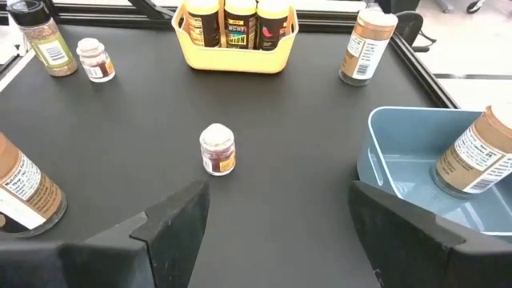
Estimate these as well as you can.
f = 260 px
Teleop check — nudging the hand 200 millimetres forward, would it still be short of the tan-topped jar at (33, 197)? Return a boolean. false
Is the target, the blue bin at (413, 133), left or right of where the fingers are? Aligning the TCP with the blue bin at (413, 133) requires a shift to the right.
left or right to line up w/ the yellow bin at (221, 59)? To bring the tool in line with the yellow bin at (221, 59), nudge it left.
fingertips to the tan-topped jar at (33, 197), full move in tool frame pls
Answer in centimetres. The hand-frame displacement from the fingertips to the tan-topped jar at (33, 197) is 21.6 centimetres to the left, 7.2 centimetres down and 10.6 centimetres forward.
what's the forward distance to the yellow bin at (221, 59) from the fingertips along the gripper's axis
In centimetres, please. The approach-axis offset between the TCP and the yellow bin at (221, 59) is 36.2 centimetres.
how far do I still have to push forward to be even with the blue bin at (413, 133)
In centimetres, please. Moving straight along its axis, the tool tip reaches the level of the blue bin at (413, 133) after 21.8 centimetres.
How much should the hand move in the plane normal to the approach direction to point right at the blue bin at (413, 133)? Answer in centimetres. To center the blue bin at (413, 133) on the tool axis, the gripper moves 18.8 centimetres to the right and 4.6 centimetres down.
